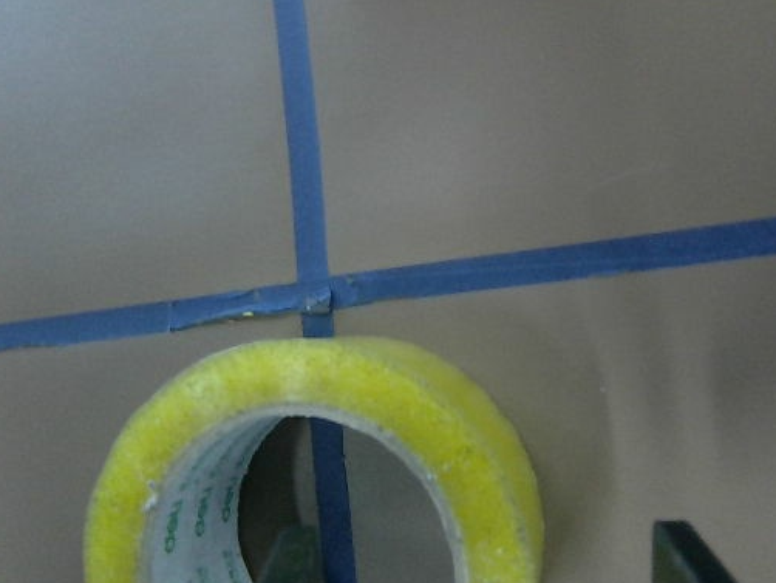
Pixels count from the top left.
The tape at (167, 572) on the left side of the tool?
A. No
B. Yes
B.
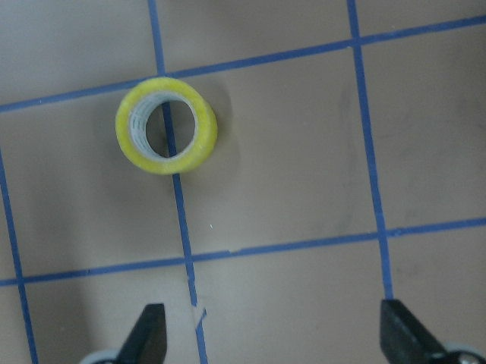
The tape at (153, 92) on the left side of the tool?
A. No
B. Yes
B.
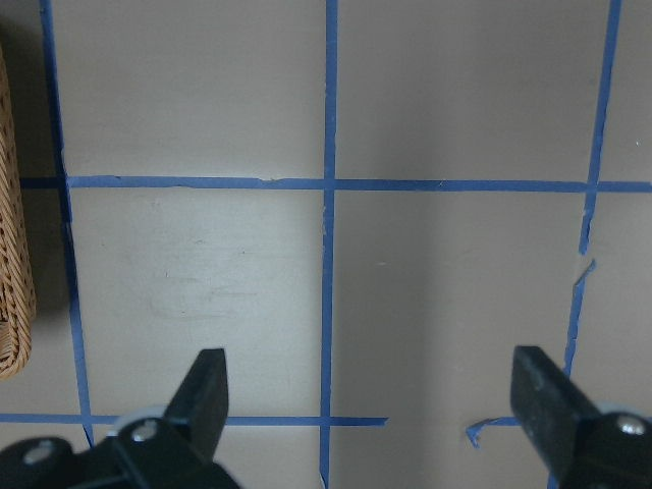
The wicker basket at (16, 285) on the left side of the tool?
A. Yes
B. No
A.
